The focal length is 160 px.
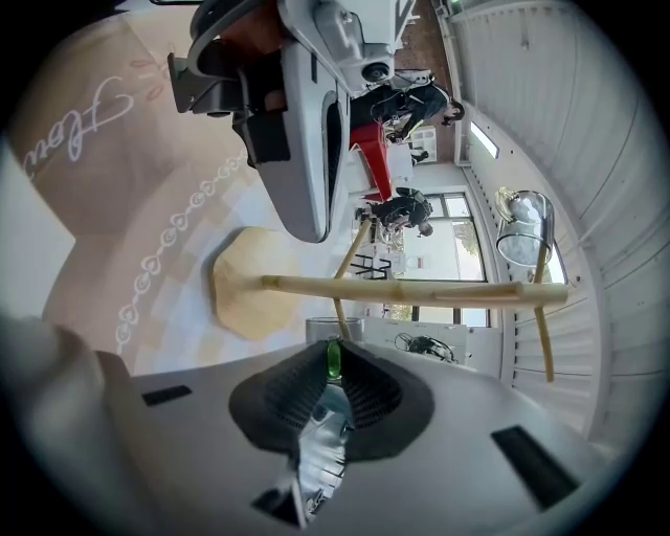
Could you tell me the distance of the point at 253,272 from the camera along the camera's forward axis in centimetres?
19.4

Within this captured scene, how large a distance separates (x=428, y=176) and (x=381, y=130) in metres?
3.588

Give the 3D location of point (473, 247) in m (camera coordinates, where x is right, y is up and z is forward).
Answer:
(3.166, 0.390, 2.866)

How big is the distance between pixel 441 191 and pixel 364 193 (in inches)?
138.63

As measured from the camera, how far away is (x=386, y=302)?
131 millimetres

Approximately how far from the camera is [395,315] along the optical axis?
308.9cm

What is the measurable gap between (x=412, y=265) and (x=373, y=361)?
3124 mm

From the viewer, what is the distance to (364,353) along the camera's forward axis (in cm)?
8.5

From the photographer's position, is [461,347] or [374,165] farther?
[461,347]

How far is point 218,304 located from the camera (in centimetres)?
15.0

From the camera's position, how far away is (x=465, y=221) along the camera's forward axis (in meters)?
3.176

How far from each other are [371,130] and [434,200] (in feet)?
12.100

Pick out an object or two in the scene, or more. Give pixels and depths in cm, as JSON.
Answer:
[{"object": "thin green strip", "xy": [333, 360], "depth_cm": 9.6}]

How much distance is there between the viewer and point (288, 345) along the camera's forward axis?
0.265 metres

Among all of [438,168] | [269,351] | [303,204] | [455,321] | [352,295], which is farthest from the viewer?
[438,168]

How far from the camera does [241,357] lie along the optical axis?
17.9 cm

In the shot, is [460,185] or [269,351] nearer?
[269,351]

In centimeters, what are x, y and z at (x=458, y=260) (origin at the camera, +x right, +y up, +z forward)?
(273.6, 10.4, 294.4)
